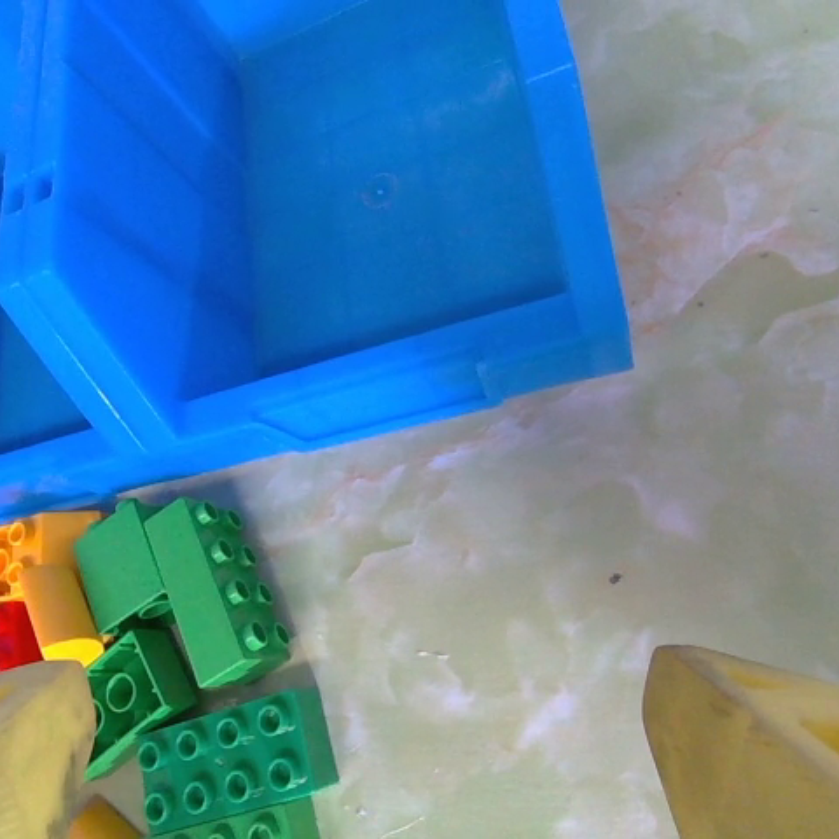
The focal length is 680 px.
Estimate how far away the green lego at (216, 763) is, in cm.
23.3
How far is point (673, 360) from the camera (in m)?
0.222
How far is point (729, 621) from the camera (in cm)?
19.5
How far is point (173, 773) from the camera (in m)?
0.226
